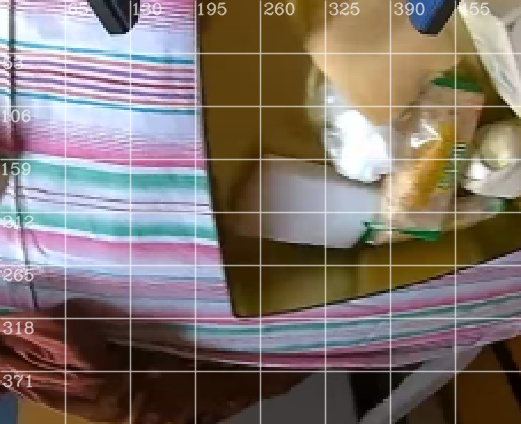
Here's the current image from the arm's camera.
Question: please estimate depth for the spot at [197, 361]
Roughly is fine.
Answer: 45 cm

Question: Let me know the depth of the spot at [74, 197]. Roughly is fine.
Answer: 27 cm

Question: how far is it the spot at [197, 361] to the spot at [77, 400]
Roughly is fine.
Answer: 13 cm

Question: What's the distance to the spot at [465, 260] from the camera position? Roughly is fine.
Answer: 34 cm

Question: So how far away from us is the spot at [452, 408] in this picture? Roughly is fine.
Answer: 132 cm

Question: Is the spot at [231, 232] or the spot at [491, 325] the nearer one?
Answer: the spot at [231, 232]

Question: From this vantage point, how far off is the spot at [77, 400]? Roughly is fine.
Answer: 36 cm

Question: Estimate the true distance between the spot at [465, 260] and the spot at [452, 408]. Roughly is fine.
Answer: 126 cm

